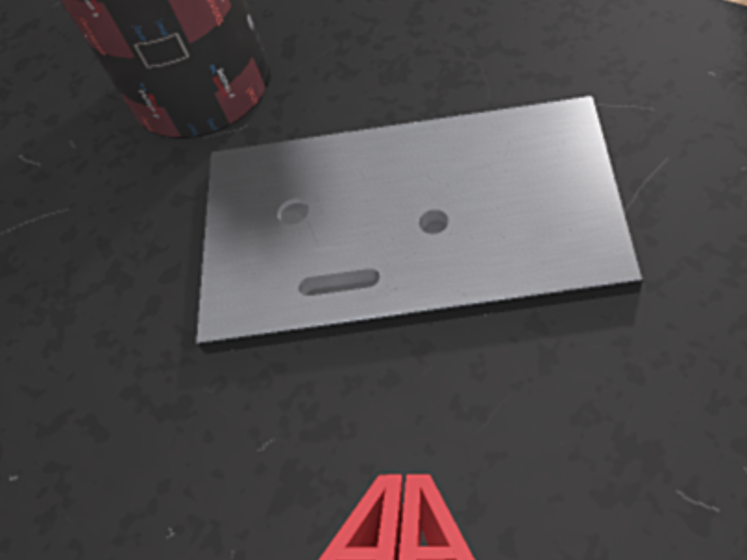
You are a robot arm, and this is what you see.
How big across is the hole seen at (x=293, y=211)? About 0.5 in.
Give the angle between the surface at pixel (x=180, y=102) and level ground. About 90°.
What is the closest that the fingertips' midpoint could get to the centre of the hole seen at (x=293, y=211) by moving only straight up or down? About 6.0 in.
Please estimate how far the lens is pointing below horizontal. About 59°.
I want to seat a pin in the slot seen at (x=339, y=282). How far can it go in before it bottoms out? About 0.4 in.
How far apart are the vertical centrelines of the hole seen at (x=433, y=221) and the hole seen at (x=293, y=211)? About 2.2 in.
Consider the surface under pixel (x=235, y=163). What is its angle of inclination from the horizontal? About 0°.
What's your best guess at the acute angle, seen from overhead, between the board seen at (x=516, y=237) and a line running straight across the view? About 3°.
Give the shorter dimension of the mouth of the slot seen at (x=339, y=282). About 0.3 in.
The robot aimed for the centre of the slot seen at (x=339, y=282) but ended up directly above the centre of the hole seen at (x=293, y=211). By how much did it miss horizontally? About 1.5 in.
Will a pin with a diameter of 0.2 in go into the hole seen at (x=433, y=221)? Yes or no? Yes.
